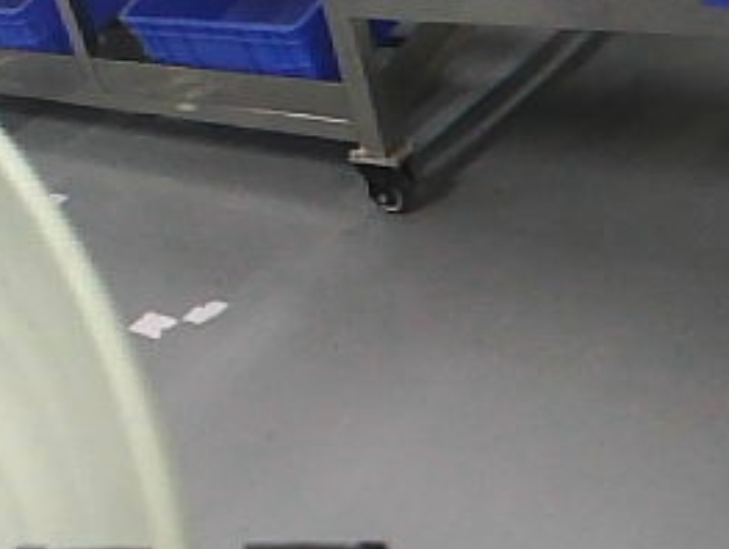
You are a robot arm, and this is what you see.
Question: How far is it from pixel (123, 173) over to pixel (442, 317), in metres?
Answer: Around 0.88 meters

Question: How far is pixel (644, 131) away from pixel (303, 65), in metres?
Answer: Around 0.53 meters

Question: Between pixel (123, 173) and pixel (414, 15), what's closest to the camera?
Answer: Pixel (414, 15)

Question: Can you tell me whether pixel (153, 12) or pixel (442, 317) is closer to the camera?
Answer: Pixel (442, 317)

